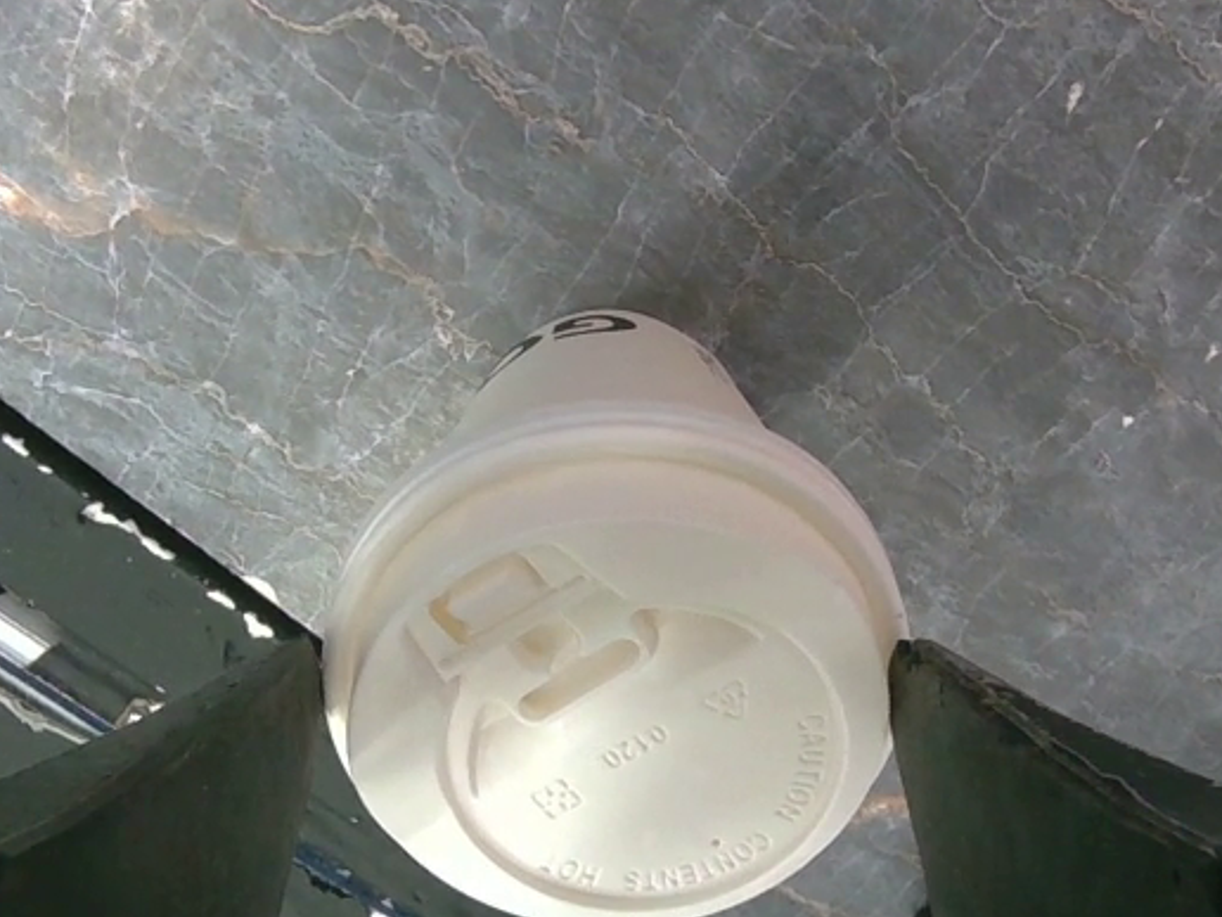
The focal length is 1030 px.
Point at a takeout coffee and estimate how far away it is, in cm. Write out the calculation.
Location: (609, 685)
Endpoints: (413, 859), (807, 456)
Apparent span = sqrt((807 - 413)**2 + (859 - 456)**2) = 564 px
Actual span ~ 8.0 cm
Depth = focal length * actual span / apparent span = 1030 * 8.0 / 564 = 14.6 cm
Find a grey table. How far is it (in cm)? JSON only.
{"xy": [1156, 257], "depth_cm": 23.4}
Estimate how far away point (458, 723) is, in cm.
13.8
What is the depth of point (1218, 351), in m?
0.245
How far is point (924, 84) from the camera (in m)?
0.216
